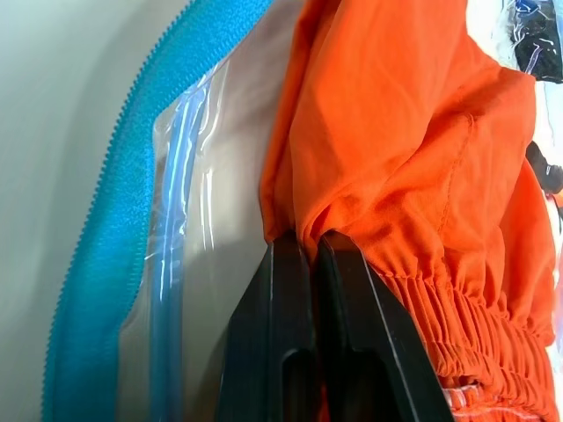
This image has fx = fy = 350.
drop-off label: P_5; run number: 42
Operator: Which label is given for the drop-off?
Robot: The drop-off label is P_5.
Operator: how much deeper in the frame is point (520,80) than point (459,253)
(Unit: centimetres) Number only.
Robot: 4.1
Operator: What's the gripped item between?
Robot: It's pinched between the two gripper fingers.
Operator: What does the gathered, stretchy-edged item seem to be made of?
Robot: Thin woven fabric
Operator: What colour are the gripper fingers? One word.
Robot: Black
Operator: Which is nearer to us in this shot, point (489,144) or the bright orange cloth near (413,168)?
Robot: bright orange cloth near (413,168)
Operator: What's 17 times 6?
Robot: 17 times 6 is 102.
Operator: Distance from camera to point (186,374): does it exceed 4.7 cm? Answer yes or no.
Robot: Yes.
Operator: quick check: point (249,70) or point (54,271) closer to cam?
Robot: point (54,271)
